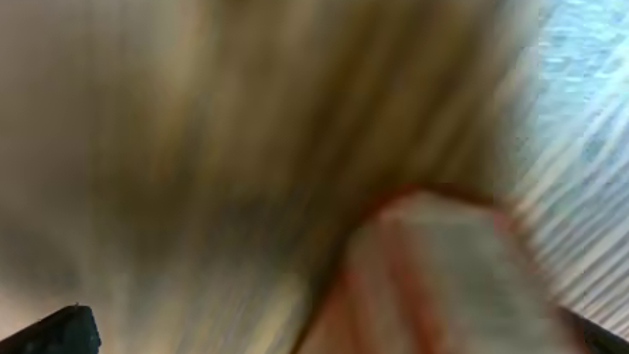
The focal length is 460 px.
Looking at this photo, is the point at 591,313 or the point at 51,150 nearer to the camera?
the point at 51,150

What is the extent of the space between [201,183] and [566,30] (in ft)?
0.216

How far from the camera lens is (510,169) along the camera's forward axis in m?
0.084

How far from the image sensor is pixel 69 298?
108 mm

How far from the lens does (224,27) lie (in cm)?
6.8

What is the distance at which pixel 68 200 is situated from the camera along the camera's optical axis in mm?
89

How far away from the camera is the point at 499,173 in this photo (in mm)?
85

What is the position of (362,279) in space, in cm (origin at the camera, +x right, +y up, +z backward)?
(0.9, -1.9, -8.7)

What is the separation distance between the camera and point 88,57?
0.071m

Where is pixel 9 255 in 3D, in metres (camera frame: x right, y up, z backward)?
(-0.066, -0.017, -0.099)

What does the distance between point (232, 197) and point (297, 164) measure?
1.5cm

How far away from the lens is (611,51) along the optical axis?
70 millimetres

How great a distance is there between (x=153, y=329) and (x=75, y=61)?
0.234ft

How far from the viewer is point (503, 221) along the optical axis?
90 mm

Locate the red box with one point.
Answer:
(454, 307)

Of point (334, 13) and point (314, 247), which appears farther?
point (314, 247)

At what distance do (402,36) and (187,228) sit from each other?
0.184ft
